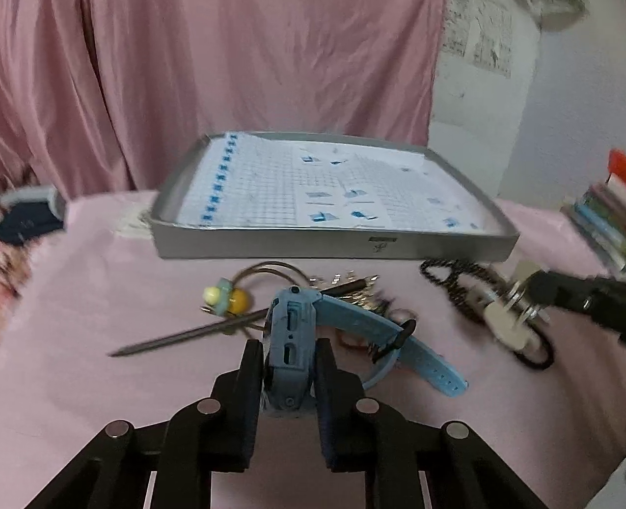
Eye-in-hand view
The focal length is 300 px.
[request] How far does the spot at x=371, y=82 lie from the point of view of this shot in cm? Tell me briefly.
[reply] Roughly 70.5 centimetres from the viewpoint.
[request] What's the depth to the spot at x=441, y=35 in cm? Tell me briefly.
[reply] The camera is 62.4 centimetres from the spot at x=441, y=35.
[request] Now find how far the spot at x=441, y=35 is from the spot at x=480, y=70. (in cm) Tell me briefly.
[reply] roughly 25.9 centimetres
[request] Report the depth value at the spot at x=480, y=70. (in cm) Tell me briefly.
[reply] 77.1 centimetres, roughly.
